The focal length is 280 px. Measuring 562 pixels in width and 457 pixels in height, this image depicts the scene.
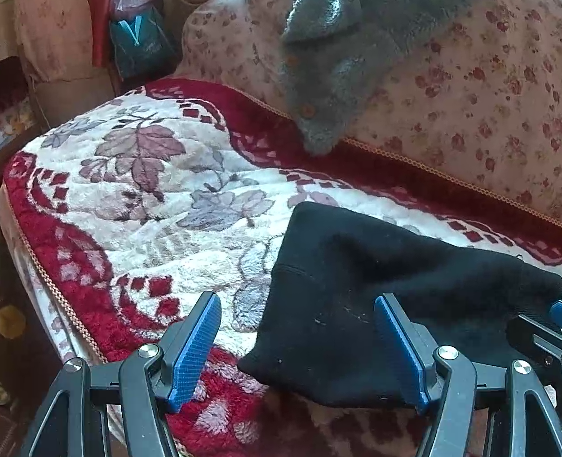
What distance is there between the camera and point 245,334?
0.219m

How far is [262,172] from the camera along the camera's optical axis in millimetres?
473

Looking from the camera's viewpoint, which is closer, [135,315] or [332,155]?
[135,315]

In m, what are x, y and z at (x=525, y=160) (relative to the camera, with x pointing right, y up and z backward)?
(0.416, 0.120, -0.325)

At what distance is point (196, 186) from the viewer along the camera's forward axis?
42.7 centimetres

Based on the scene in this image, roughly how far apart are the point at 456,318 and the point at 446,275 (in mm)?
35

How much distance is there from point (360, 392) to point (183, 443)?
143mm

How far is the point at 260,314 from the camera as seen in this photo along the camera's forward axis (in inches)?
9.16

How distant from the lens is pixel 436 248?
0.656 ft

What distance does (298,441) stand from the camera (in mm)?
151

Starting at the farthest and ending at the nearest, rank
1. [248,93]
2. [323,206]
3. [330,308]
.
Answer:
[248,93] > [323,206] > [330,308]

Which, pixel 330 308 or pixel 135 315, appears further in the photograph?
pixel 135 315

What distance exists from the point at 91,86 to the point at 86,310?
113.7 cm

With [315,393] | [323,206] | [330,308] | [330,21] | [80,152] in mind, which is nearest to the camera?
[315,393]

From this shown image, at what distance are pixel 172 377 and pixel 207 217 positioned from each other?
0.991 feet

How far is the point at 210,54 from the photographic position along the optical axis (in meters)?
0.611

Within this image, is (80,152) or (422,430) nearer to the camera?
(422,430)

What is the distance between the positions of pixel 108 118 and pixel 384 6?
22.39 inches

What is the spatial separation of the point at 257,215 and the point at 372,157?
0.239 m

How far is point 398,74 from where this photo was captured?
419 millimetres

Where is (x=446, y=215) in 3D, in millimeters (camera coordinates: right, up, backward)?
(246, 21, -359)

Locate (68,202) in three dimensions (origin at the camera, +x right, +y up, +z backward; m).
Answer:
(-0.298, 0.036, -0.302)

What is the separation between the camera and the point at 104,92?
92.9 centimetres
